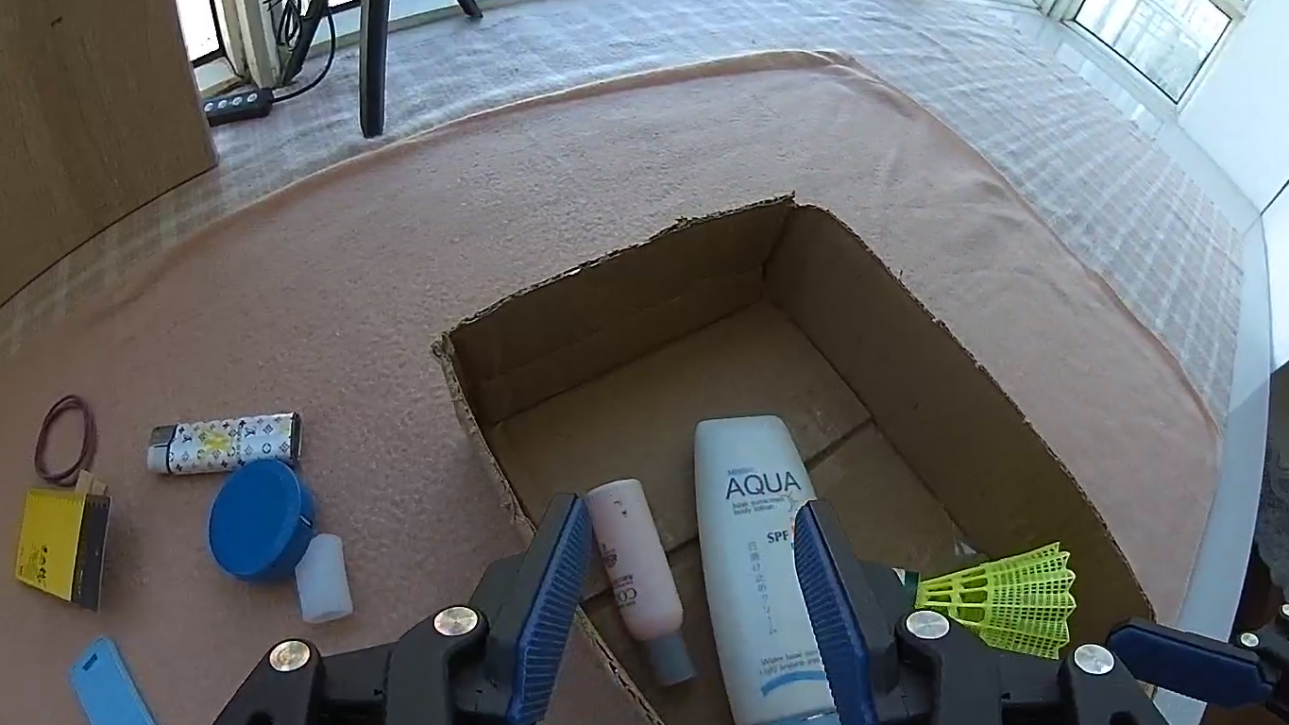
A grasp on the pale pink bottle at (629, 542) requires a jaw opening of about 2.0 cm.
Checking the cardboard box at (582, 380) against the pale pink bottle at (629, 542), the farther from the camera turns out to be the cardboard box.
